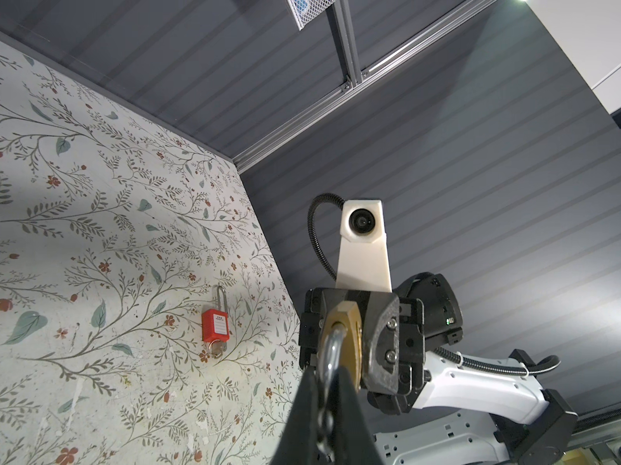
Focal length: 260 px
From where the picture was taken, pixel (82, 75) is about 47.9 centimeters away.
The image puts pixel (169, 338) at a depth of 37.6 centimeters.
As the crow flies, pixel (297, 103) to pixel (82, 75) is 48.0 centimeters.
The camera sees pixel (554, 74) at a depth of 64.4 centimeters.
Pixel (54, 281) lies at roughly 29.0 centimeters from the camera.
By my estimate, pixel (497, 25) is 69.3 centimeters from the camera.
Pixel (113, 242) appears at a camera distance of 36.9 centimeters.
